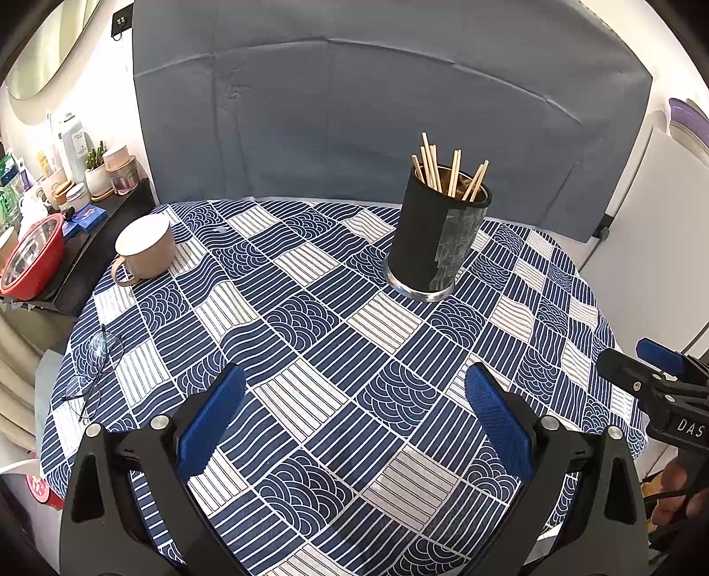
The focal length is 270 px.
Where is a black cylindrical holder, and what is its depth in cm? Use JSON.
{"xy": [437, 228], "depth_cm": 30.0}
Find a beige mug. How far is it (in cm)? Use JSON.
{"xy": [146, 248], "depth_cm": 29.9}
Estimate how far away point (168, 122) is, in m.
0.357
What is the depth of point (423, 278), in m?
0.359
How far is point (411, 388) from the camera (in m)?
0.291
